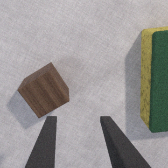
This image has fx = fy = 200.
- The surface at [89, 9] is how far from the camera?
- 20.8 cm.
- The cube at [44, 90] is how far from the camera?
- 19.4 cm.
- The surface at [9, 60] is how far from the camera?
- 21.7 cm.
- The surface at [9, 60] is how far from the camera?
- 21.7 cm.
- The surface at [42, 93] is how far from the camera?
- 19.5 cm.
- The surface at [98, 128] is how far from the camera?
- 25.9 cm.
